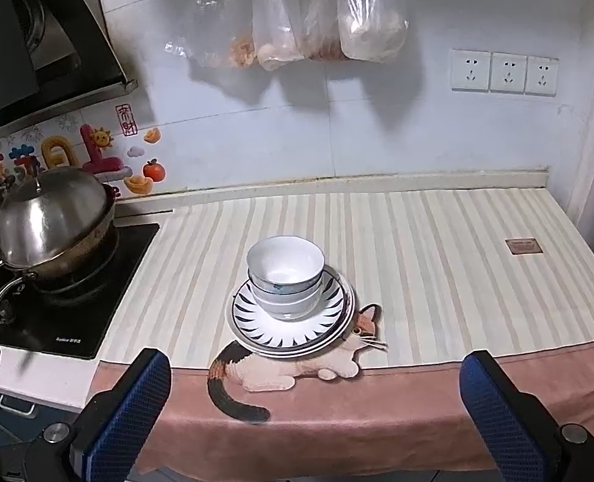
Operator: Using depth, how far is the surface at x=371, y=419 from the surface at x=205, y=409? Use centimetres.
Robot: 24.3 cm
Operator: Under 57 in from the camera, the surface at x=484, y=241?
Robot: yes
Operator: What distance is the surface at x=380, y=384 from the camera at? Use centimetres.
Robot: 51.5 cm
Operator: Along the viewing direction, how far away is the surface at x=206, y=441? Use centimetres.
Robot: 52.3 cm
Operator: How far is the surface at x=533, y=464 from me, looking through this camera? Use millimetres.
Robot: 63 mm
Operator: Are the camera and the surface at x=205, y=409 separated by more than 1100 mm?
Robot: no
